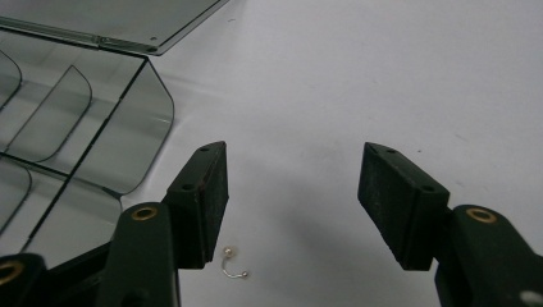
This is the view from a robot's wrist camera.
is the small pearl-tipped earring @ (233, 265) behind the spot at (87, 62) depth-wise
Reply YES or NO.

NO

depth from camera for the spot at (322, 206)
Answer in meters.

0.138 meters

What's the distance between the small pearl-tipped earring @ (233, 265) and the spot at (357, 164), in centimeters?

8.0 centimeters

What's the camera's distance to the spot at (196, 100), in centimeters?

17.2 centimeters

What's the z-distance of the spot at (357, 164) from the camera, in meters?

0.146 meters

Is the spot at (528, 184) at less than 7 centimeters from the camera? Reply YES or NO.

NO

